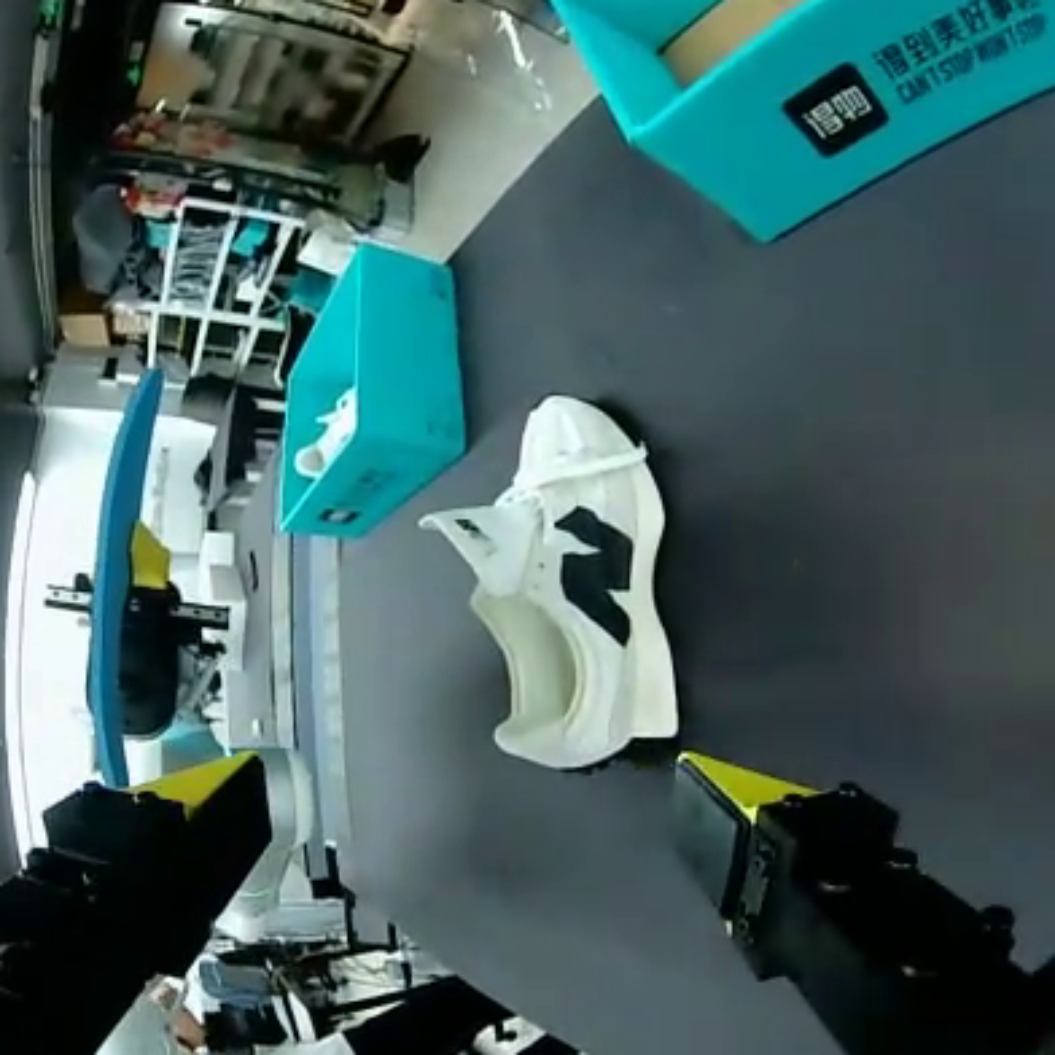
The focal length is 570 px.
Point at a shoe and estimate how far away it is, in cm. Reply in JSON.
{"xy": [579, 612], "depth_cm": 36.0}
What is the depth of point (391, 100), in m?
3.829
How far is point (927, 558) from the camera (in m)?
0.230
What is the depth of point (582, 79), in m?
1.701
